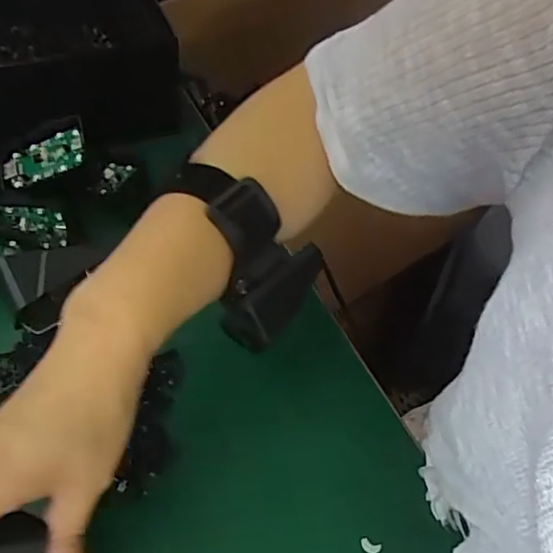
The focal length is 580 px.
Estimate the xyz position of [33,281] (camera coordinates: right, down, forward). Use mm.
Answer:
(-151, 3, 351)

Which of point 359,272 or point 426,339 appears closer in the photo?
point 359,272

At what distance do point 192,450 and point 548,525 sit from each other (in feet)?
0.693

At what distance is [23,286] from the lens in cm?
34.8

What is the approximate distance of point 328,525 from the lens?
1.028 ft

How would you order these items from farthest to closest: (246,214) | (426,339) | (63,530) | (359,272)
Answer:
1. (426,339)
2. (359,272)
3. (246,214)
4. (63,530)

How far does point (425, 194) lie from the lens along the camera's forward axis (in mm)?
333

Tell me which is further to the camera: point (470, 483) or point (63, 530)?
point (63, 530)

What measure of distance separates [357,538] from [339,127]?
21.8 centimetres

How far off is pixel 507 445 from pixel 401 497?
0.475ft

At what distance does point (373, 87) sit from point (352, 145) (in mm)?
32

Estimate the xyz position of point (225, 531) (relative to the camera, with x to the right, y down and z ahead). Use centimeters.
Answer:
(-2.8, 13.9, 30.6)

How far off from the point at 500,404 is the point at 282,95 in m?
0.216

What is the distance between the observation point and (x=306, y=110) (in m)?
0.345

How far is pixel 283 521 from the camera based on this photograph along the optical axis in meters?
0.314

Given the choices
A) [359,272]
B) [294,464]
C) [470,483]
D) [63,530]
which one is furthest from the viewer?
[359,272]

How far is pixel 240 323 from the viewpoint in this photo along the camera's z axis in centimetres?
31.2

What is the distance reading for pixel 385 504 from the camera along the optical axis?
32.1cm

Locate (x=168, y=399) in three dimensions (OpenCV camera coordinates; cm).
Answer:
(-6.7, 7.6, 35.1)

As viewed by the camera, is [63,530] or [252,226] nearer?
[63,530]

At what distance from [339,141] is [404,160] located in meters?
0.035

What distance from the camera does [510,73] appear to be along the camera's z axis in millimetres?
245

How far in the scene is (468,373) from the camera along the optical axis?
0.231 m
